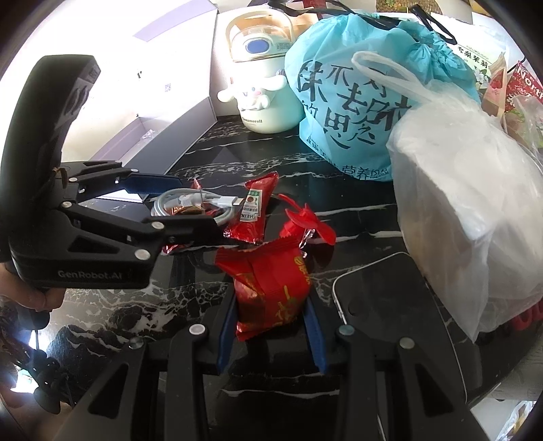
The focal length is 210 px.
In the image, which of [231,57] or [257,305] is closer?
[257,305]

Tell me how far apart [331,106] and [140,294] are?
23.6 centimetres

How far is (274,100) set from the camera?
225mm

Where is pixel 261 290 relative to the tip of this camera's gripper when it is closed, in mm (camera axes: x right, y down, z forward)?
(-5, -10, -35)

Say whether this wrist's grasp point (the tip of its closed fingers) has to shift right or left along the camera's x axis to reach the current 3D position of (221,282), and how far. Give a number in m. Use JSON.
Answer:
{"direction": "left", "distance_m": 0.039}

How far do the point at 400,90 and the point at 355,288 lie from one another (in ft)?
0.488

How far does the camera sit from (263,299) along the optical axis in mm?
93

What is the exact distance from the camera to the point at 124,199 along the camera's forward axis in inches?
9.94

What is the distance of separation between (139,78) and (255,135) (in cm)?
55.6

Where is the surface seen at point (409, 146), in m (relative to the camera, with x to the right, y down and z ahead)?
(0.078, -0.049, 0.090)

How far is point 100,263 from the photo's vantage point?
2.70 inches

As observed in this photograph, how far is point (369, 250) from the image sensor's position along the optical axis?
15.5cm

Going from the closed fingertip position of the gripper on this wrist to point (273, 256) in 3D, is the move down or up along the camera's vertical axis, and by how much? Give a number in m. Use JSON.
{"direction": "up", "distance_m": 0.025}

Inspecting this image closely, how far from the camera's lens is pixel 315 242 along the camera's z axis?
16.6 centimetres

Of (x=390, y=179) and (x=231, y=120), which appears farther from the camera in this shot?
(x=231, y=120)

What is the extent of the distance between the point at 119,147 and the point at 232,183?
35.5cm

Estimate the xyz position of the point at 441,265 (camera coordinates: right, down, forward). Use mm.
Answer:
(109, 20, 99)

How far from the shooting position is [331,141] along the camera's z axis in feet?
0.574

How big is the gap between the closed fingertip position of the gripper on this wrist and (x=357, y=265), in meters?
0.071

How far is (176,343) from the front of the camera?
0.210 feet

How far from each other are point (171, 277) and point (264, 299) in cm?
11.3

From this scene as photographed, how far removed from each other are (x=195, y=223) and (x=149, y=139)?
0.379 meters

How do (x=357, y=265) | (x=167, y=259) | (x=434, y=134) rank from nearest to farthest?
(x=434, y=134) → (x=357, y=265) → (x=167, y=259)

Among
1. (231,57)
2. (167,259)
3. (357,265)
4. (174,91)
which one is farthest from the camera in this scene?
(174,91)

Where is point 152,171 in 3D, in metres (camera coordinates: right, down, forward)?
(-0.163, -0.088, 0.246)

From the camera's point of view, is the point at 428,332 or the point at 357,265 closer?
the point at 428,332

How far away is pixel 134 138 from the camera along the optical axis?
0.385 meters
